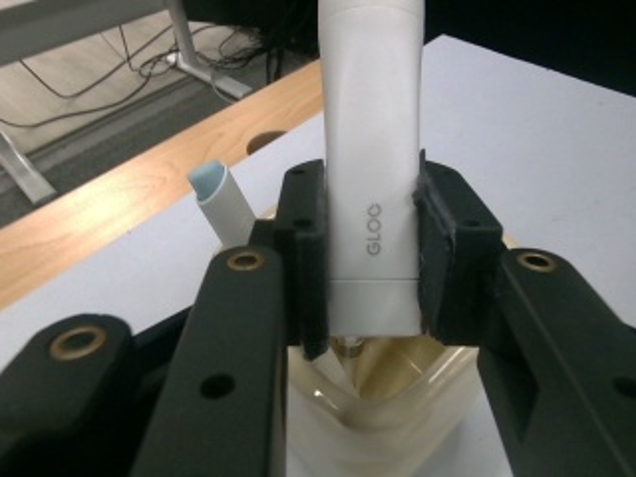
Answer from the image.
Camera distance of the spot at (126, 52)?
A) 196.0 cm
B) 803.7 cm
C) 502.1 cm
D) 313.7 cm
A
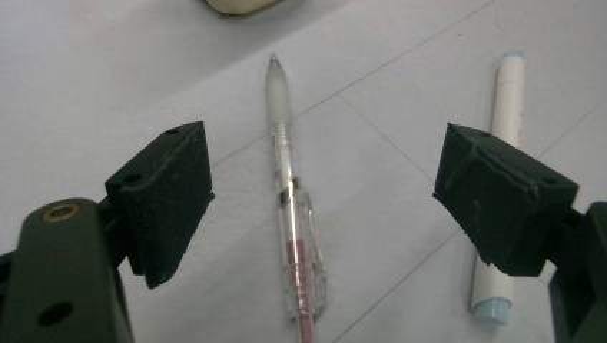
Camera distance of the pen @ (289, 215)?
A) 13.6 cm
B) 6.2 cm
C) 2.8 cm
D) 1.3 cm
A
